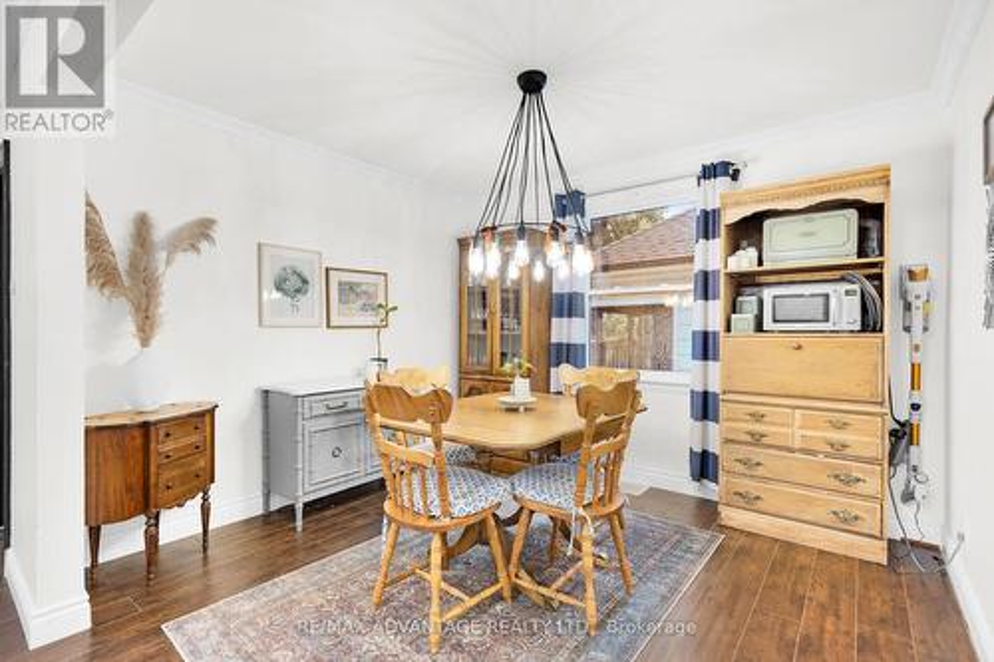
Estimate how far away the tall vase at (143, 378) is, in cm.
258.4
